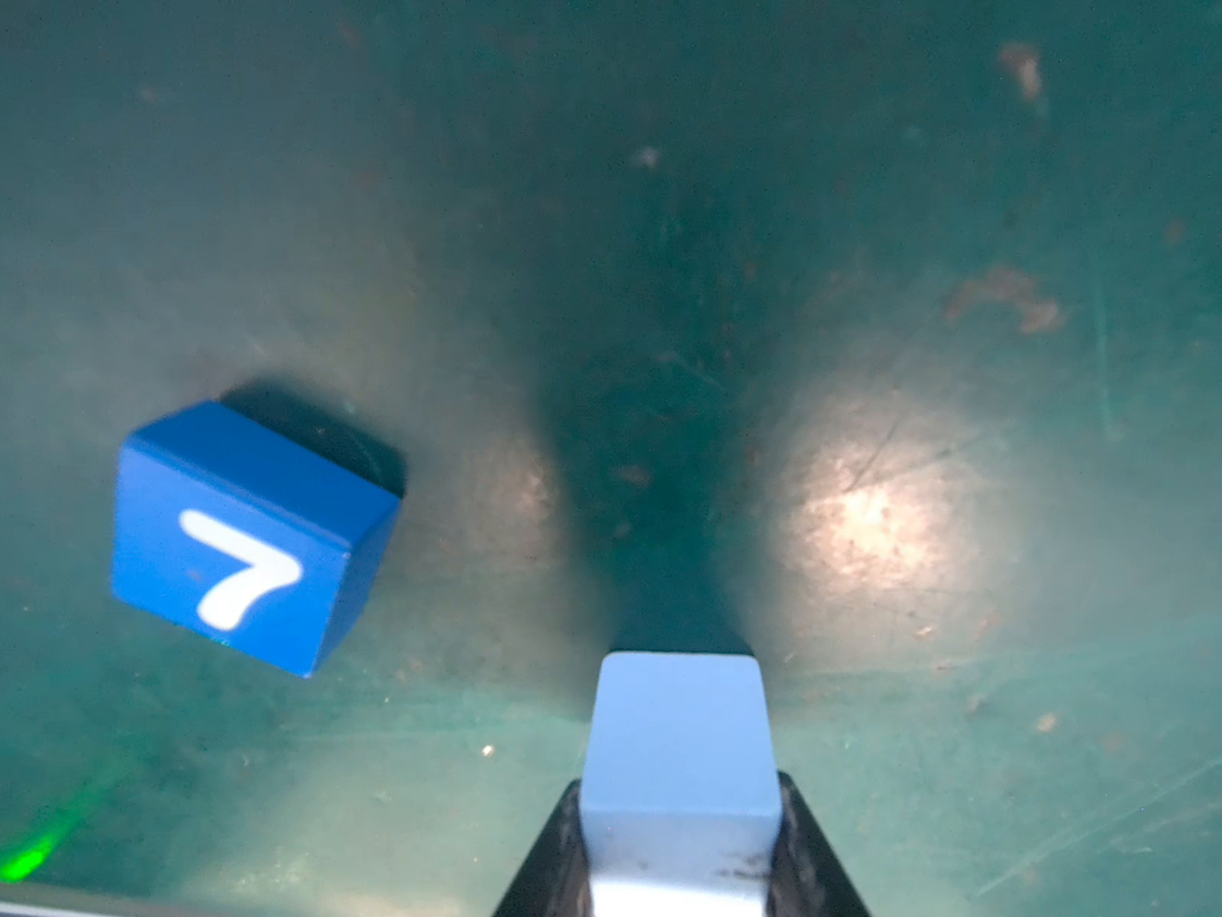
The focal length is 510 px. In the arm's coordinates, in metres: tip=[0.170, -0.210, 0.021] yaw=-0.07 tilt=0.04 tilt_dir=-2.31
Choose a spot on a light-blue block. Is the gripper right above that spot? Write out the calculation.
Light-blue block: pixel (678, 730)
Spot straight below the gripper: (669, 804)
Gap right in the picture ≈ 0.002 m
Gap up in the picture ≈ 0.019 m
Picture right, in the arm's axes = (cos(yaw), sin(yaw)) = (cos(-0.07), sin(-0.07)) = (0.998, -0.070)
Picture up, in the arm's axes = (-sin(yaw), cos(yaw)) = (0.070, 0.998)
Move = gap right * picture right + gap up * picture up = 0.002 * (0.998, -0.070) + 0.019 * (0.070, 0.998) = (0.003, 0.019) m
Target = tip + move = (0.170, -0.210) + (0.003, 0.019) = (0.173, -0.191) m
Length of the move = sqrt(0.003^2 + 0.019^2) = 0.019 m
Lined up (within 0.02 m)? 0.019 < 0.02, so yes
